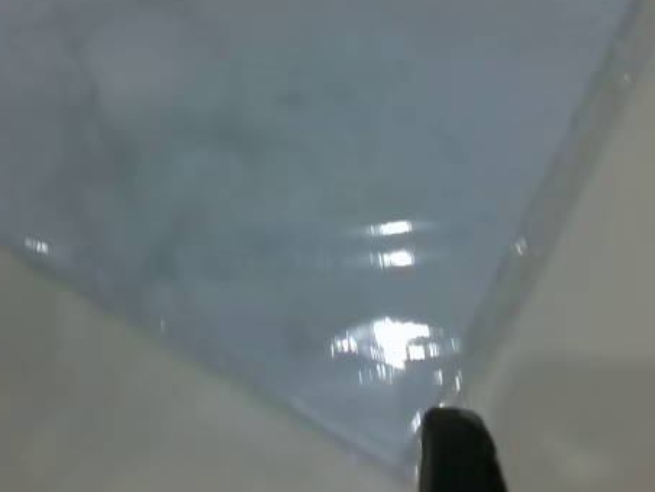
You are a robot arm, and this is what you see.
How far does point (x=596, y=216) lie from the point of view of this shot? Reply in plain English. It's 32.8 centimetres away.
What distance separates point (x=12, y=76) from the camera? Reply in plain English. Looks like 37.4 centimetres.
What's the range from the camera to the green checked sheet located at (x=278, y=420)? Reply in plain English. I can't tell, because I don't see any green checked sheet.
